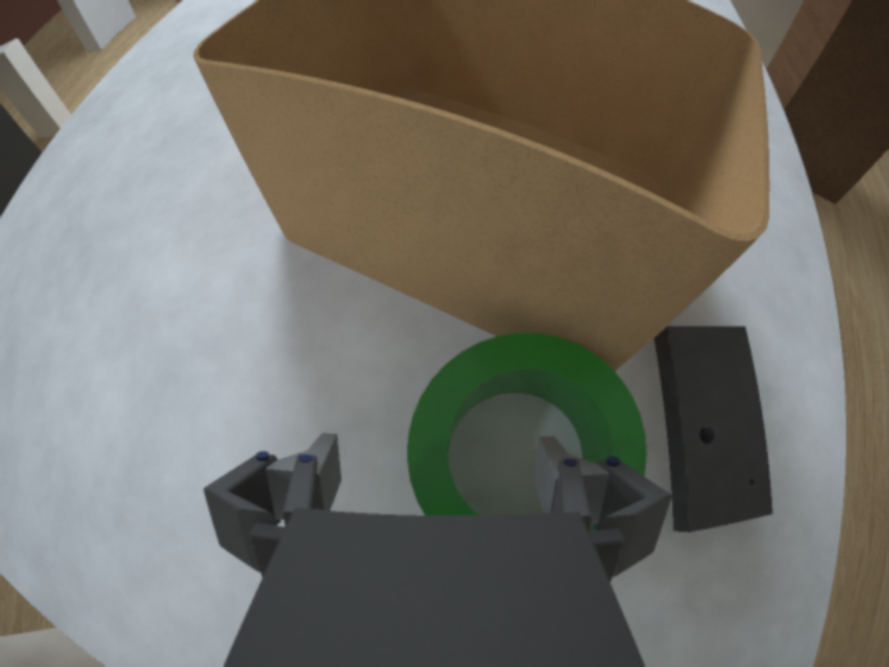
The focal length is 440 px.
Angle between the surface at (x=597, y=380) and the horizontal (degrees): 0
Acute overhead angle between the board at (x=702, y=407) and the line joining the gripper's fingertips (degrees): 89
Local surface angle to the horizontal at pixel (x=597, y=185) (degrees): 90
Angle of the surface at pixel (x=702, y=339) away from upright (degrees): 90
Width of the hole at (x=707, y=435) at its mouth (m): 0.01
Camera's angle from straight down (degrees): 22
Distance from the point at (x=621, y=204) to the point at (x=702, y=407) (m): 0.16
